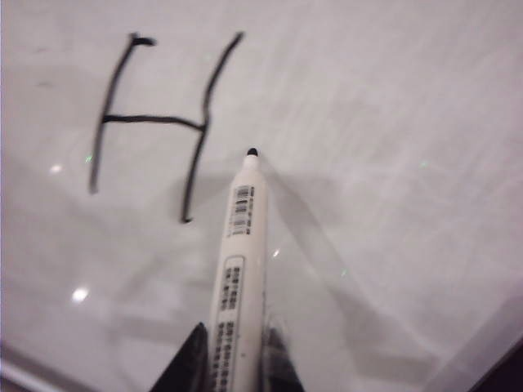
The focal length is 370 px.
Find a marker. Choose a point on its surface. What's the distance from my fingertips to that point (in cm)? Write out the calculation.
Where the fingertips would meet: pixel (231, 339), depth ≈ 9.6 cm
Marker: pixel (239, 297), depth ≈ 10.0 cm
Forward = object depth - fingertip depth = 10.0 - 9.6 = 0.4 cm
Right of the fingertips ≈ 0.2 cm
Down from the fingertips ≈ -0.9 cm
Distance = sqrt(forward^2 + right^2 + down^2) = sqrt(0.4^2 + 0.2^2 + (-0.9)^2) = 1.0 cm
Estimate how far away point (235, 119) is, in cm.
16.3
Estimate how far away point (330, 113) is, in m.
0.15
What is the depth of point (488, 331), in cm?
17.7
